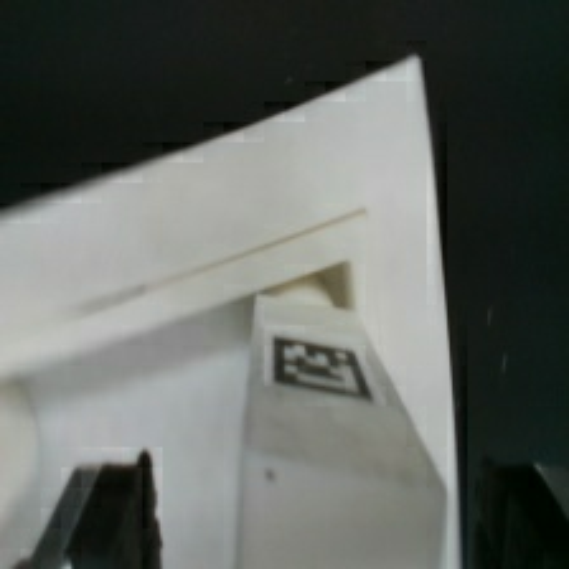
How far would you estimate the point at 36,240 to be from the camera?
12.1 centimetres

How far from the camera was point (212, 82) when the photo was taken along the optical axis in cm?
14.5

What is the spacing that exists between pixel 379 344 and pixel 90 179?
0.108m

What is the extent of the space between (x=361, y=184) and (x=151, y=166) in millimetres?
64

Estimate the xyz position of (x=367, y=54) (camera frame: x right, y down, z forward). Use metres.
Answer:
(0.028, -0.046, 0.146)

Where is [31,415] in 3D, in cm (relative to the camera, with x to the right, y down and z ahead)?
(-9.7, 2.9, 15.2)

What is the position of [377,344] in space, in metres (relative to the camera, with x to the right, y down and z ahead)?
(0.028, 0.011, 0.128)

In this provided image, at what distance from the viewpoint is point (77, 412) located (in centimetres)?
15.4

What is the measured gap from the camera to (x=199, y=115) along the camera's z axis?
146 mm

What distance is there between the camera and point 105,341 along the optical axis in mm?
125

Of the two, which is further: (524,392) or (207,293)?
(524,392)

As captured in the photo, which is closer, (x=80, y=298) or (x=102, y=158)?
(x=80, y=298)

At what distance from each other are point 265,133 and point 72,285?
0.211ft

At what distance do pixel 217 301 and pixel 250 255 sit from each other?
0.013m

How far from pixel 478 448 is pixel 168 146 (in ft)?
0.449

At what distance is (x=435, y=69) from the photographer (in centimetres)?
14.6

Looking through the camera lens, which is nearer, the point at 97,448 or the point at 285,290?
the point at 285,290

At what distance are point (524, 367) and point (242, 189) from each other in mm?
118

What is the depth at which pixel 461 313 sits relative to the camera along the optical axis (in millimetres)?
155

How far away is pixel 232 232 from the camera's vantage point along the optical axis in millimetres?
122

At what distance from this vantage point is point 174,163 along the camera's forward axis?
120mm
